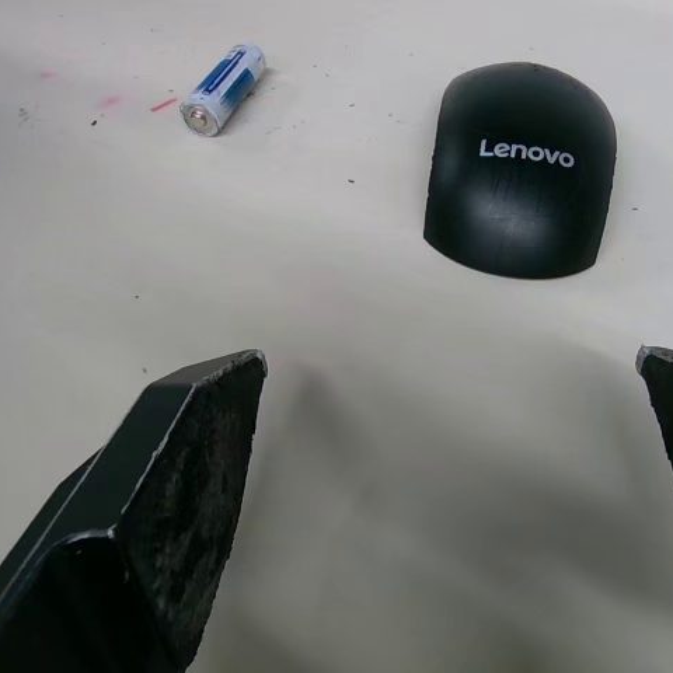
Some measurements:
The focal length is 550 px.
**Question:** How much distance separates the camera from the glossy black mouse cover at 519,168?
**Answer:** 5.6 in

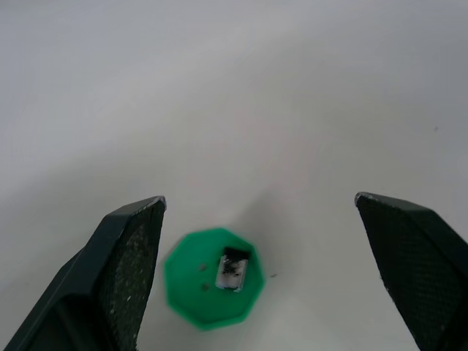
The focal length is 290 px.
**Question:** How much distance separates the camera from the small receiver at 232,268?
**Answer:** 5.4 in

